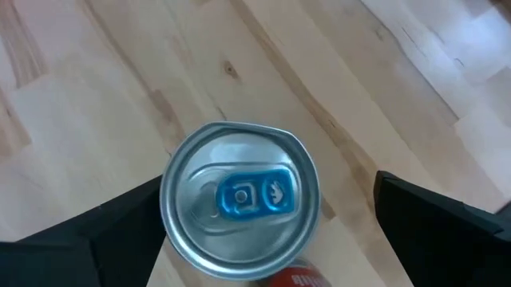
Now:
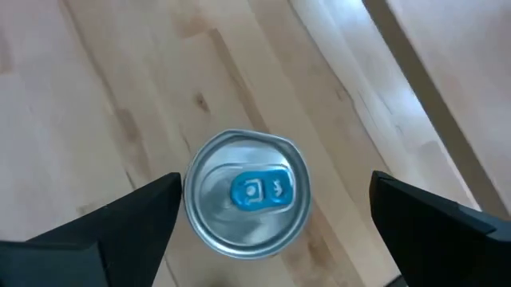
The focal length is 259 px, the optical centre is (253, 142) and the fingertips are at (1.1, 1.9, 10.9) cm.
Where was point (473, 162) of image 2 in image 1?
out of view
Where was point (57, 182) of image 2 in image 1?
[106, 170]
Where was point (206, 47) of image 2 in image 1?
[225, 11]
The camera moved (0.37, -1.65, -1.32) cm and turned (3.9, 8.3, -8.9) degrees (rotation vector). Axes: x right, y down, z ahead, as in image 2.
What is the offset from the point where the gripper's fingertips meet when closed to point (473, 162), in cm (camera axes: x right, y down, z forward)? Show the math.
In image 1: out of view, so can't triangulate
Estimated depth ≈ 11.7 cm
Right of the camera ≈ 10.1 cm
Down from the camera ≈ 0.9 cm
Offset = (right, down, depth) − fingertips = (10.1, 0.9, 11.7) − (1.1, 1.9, 10.9) = (9.0, -1.0, 0.8) cm
Is that point where the fingertips would close? no
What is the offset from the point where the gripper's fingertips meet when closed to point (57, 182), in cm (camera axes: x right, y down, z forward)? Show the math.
In image 1: (106, 170)
Lens distortion: small
Without the rotation = (106, 170) rotated by (-3.9, -8.3, 8.9) degrees = (46, 163)
Shift in y = 163 − 182 = -19 px
Pixels from centre = 163 − 142 = 21 px
Depth = (focal length × move down − pixels from centre × move ahead) / shift = (259 × (-1.65) − 21 × (-1.32)) / (-19) = (-427.35 − (-27.72)) / (-19) = -399.63 / (-19) = 21.0 cm
Right of the camera ≈ -16.1 cm
Down from the camera ≈ 3.3 cm
Offset = (right, down, depth) − fingertips = (-16.1, 3.3, 21.0) − (1.1, 1.9, 10.9) = (-17.2, 1.4, 10.1) cm
Is that point where the fingertips would close? no
